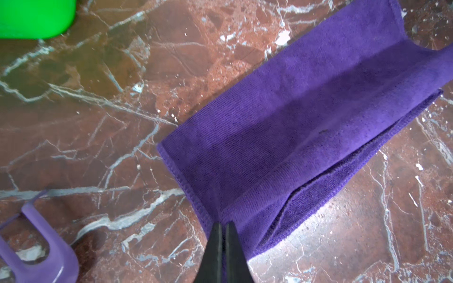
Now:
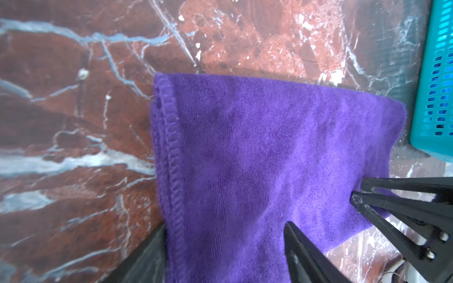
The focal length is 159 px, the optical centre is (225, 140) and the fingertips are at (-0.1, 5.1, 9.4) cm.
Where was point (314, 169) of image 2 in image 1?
[296, 123]
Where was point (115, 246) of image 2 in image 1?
[190, 235]
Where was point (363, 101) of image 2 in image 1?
[314, 37]
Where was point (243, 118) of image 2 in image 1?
[207, 131]
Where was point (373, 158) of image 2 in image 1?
[379, 61]
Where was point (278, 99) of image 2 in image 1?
[225, 103]
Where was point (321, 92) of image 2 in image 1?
[259, 71]
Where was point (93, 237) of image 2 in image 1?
[178, 234]
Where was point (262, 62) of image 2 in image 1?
[212, 89]
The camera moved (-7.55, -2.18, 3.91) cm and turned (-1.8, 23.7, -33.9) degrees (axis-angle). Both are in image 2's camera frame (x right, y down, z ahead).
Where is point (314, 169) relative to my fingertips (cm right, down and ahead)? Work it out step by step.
Same point in image 1: (296, 123)
Lens distortion: small
Corrected for the turn = (296, 123) rotated by (1.8, -23.7, 33.9) degrees = (228, 141)
Parallax in x = 228 − 314 = -86 px
Pixels from centre = 228 − 225 = 3 px
Depth = (focal length × move right − pixels from centre × move ahead) / parallax = (159 × (-7.55) − 3 × 3.91) / (-86) = (-1200.45 − 11.73) / (-86) = -1212.18 / (-86) = 14.1 cm
Right of the camera ≈ 7.9 cm
Down from the camera ≈ 2.4 cm
From the fingertips = (right, down, depth) − fingertips = (7.9, 2.4, 14.1) − (-0.1, 5.1, 9.4) = (8.0, -2.7, 4.7) cm
Is that point where the fingertips would close? no
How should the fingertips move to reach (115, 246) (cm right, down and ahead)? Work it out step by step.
Same point in image 1: (190, 235)
Lens distortion: small, but non-square pixels can throw off triangulation
Depth ≈ 8.6 cm
Right of the camera ≈ -6.0 cm
Down from the camera ≈ 5.4 cm
From the fingertips = (right, down, depth) − fingertips = (-6.0, 5.4, 8.6) − (-0.1, 5.1, 9.4) = (-5.9, 0.3, -0.8) cm
Is that point where the fingertips would close? no
